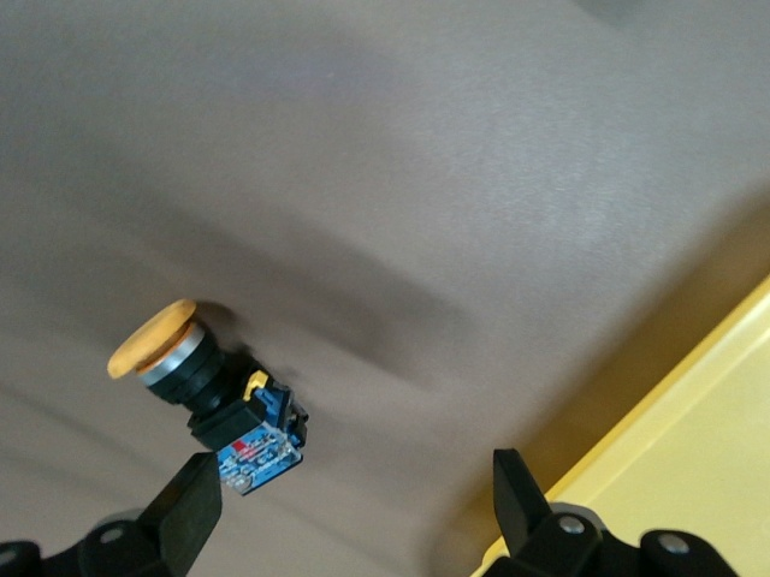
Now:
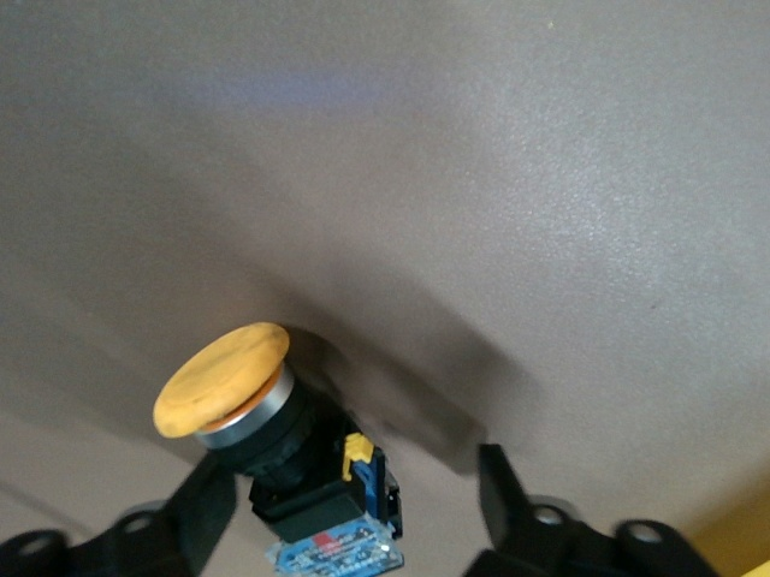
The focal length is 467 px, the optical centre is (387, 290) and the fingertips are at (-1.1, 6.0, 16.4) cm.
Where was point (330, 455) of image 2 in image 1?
[238, 386]
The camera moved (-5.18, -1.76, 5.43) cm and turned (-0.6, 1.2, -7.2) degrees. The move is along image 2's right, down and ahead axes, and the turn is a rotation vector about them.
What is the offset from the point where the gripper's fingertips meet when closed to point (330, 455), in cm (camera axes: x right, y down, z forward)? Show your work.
Same point in image 1: (238, 386)
Lens distortion: small
Without the rotation = (238, 386) rotated by (0.6, -1.2, 7.2) degrees = (217, 361)
Disparity in x = 217 - 330 = -113 px
Pixels from centre = 217 - 387 = -170 px
Depth = (focal length × move right - pixels from centre × move ahead) / disparity = (467 × (-5.18) - (-170) × 5.43) / (-113) = (-2419.06 - (-923.1)) / (-113) = -1495.96 / (-113) = 13.2 cm
Right of the camera = (x - centre x) × depth / focal length = (330 - 387) × 13.2 / 467 = -1.6 cm
Down from the camera = (y - centre y) × depth / focal length = (455 - 290) × 13.2 / 467 = 4.7 cm
Offset = (right, down, depth) - fingertips = (-1.6, 4.7, 13.2) - (-1.1, 6.0, 16.4) = (-0.5, -1.3, -3.2) cm
If I closed now, would that point be between the fingertips? maybe
